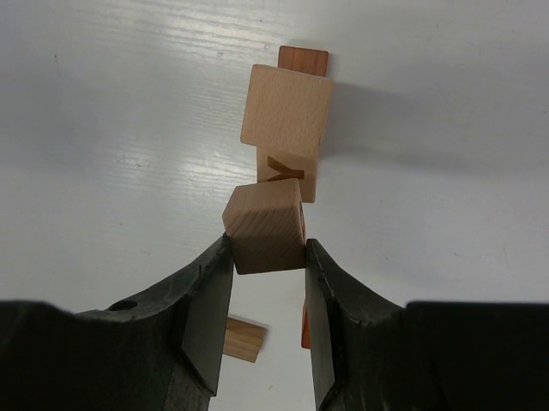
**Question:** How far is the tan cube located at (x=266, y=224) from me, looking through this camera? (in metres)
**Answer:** That's 0.133 metres.

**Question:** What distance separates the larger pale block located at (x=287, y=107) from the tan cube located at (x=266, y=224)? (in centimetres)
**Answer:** Approximately 4.6 centimetres.

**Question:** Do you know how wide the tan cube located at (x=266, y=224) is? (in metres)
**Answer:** 0.032 metres or so.

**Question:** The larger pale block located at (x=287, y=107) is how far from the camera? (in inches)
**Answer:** Approximately 5.0 inches.

